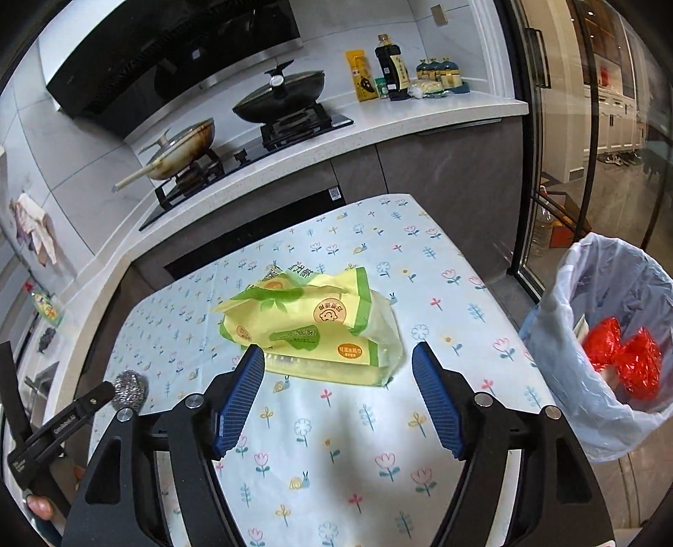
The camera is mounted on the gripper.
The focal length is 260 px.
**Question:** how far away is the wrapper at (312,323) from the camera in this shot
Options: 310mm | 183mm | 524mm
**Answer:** 183mm

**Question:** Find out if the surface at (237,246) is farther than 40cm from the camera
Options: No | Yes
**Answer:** Yes

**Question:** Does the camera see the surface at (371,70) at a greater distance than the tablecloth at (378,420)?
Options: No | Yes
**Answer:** Yes

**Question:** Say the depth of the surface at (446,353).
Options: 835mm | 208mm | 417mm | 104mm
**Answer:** 208mm

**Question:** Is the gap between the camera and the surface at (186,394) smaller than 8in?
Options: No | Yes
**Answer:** No

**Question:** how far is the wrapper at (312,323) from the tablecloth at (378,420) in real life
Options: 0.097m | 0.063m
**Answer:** 0.097m

